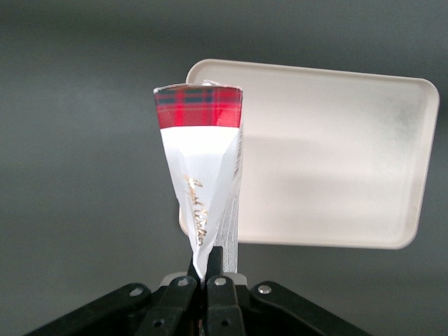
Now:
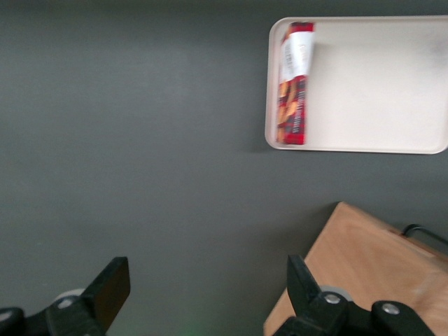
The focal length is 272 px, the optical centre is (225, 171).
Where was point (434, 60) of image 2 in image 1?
[399, 130]
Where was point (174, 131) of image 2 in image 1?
[47, 209]
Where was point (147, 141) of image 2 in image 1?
[3, 222]
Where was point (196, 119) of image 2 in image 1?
[79, 193]
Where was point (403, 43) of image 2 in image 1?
[363, 105]
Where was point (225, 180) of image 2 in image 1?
[123, 278]
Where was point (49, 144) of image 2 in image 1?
out of view
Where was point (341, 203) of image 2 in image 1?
hidden
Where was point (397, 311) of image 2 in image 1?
on the gripper
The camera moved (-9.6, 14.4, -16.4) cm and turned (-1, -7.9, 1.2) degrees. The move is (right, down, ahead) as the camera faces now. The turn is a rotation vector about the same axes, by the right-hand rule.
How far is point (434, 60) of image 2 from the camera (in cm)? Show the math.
Same point in image 1: (399, 130)
Lens distortion: small
With the camera's turn undone = (399, 130) rotated by (1, 7.9, -1.2) degrees = (457, 116)
Parallax in y = 116 − 60 = 56 px
Pixels from centre = 116 − 171 = -55 px
Depth = (focal length × move down − pixels from centre × move ahead) ÷ parallax = (272 × 14.4 − (-55) × (-16.4)) ÷ 56 = (3916.8 − 902) ÷ 56 = 3014.8 ÷ 56 = 53.8 cm
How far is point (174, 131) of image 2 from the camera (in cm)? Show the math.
Same point in image 1: (47, 209)
Lens distortion: small
With the camera's turn undone = (47, 209) rotated by (1, 7.9, -1.2) degrees = (97, 205)
Parallax in x = 97 − 174 = -77 px
Pixels from centre = 97 − 225 = -128 px
Depth = (focal length × move right − pixels from centre × move ahead) ÷ parallax = (272 × (-9.6) − (-128) × (-16.4)) ÷ (-77) = (-2611.2 − 2099.2) ÷ (-77) = -4710.4 ÷ (-77) = 61.2 cm
